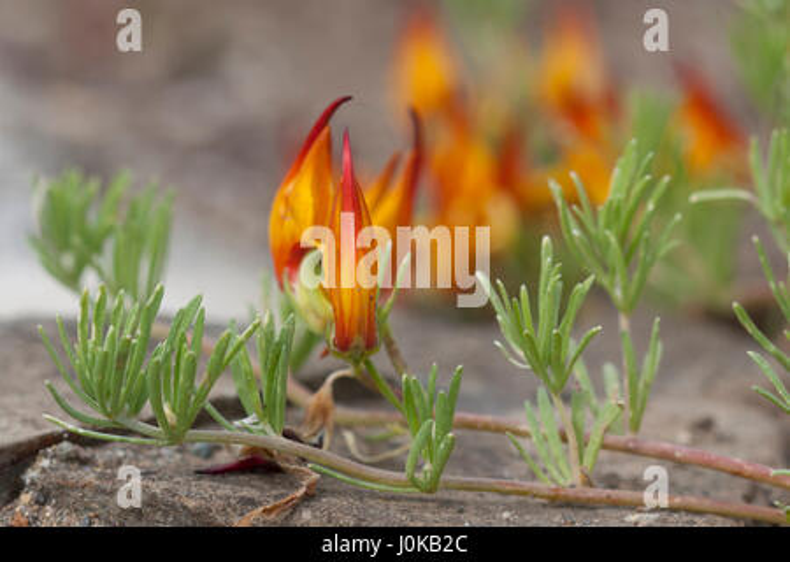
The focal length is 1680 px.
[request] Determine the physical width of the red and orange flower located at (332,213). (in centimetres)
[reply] 1.6 centimetres
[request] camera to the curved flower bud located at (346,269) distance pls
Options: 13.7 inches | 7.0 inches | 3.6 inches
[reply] 7.0 inches
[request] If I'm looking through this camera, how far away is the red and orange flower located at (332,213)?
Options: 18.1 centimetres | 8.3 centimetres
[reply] 18.1 centimetres
